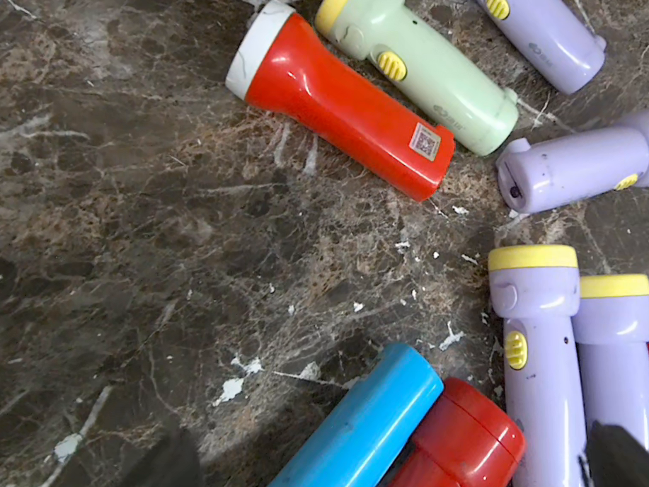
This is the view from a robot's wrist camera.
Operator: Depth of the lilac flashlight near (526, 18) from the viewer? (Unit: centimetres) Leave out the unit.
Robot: 27.1
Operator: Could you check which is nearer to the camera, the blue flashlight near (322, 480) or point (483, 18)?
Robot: blue flashlight near (322, 480)
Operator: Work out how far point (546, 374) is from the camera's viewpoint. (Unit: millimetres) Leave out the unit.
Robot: 225
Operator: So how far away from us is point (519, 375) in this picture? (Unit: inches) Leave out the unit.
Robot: 9.1
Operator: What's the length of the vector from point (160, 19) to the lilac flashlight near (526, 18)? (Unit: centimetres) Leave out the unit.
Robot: 21.3
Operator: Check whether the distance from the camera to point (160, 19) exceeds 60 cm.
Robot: No
